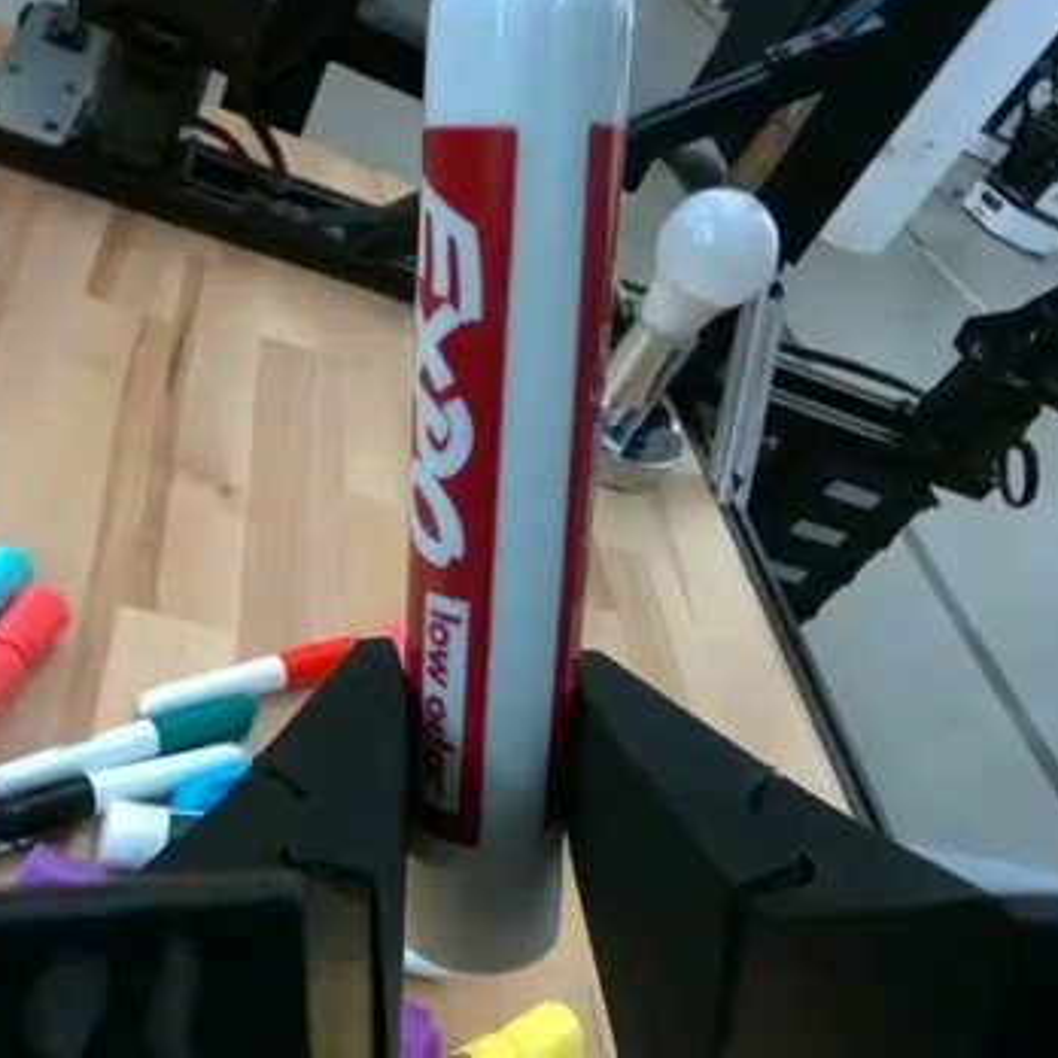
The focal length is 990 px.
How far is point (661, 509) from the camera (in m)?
0.54
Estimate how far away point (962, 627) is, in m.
2.32
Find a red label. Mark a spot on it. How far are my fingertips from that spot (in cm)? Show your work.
Where the fingertips would meet: pixel (498, 692), depth ≈ 11.0 cm
Red label: pixel (463, 542), depth ≈ 8.6 cm
Ahead = object depth − fingertip depth = 8.6 − 11.0 = -2.4 cm
Right of the fingertips ≈ -0.5 cm
Down from the fingertips ≈ -1.7 cm
Straight-line distance = √(ahead² + right² + down²) = √((-2.4)² + (-0.5)² + (-1.7)²) = 3.0 cm
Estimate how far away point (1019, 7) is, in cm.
342.6
